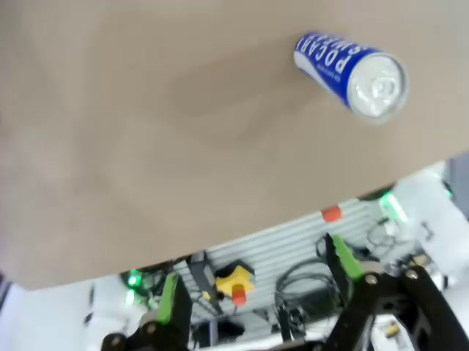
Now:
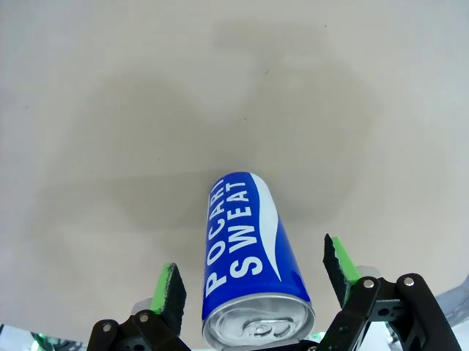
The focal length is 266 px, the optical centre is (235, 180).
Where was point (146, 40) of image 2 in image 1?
out of view
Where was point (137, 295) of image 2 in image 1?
[251, 165]
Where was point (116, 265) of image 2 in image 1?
[234, 136]
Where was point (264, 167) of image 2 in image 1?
[345, 31]
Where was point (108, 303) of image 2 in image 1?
[222, 184]
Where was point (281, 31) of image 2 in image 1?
out of view
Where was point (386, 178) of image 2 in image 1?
[427, 40]
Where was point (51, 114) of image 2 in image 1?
[170, 13]
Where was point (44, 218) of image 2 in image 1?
[162, 109]
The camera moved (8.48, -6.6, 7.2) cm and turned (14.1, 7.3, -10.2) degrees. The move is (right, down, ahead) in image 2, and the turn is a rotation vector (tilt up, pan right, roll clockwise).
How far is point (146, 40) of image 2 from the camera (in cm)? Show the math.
Same point in image 1: out of view, so can't triangulate
Estimated depth ≈ 16.9 cm
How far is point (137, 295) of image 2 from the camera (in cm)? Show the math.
Same point in image 1: (251, 165)
Lens distortion: too large to triangulate
Estimated depth ≈ 27.2 cm
